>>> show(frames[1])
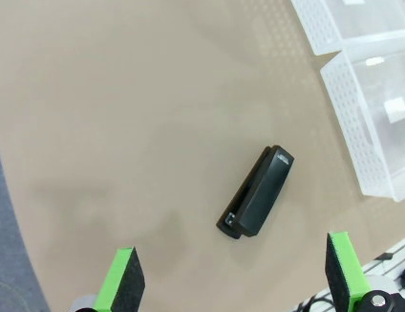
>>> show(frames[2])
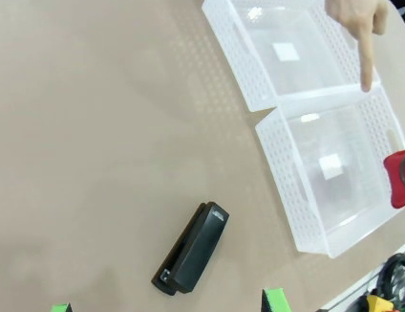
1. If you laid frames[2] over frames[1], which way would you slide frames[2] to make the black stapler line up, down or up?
up
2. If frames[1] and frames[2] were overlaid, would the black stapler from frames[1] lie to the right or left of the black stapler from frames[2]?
right
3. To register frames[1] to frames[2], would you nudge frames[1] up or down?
down
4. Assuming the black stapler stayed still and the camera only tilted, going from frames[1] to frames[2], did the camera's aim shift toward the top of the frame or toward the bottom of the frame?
toward the top of the frame
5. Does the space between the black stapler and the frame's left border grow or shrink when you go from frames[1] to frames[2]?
shrink
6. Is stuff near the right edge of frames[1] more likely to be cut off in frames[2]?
no
